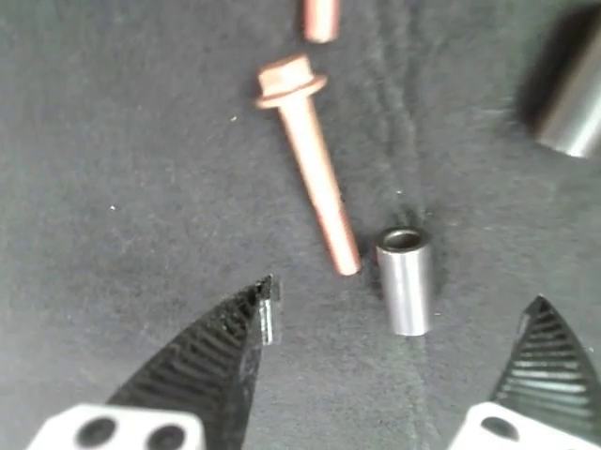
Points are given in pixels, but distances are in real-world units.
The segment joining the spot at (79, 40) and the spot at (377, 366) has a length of 179 mm.
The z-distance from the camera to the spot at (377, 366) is 199 mm.
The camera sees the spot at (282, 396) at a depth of 218 mm.
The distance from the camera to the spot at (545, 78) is 132 mm.
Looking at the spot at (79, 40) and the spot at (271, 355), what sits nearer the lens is the spot at (79, 40).
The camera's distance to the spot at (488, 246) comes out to 162 mm.
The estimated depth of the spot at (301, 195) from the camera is 164 mm.
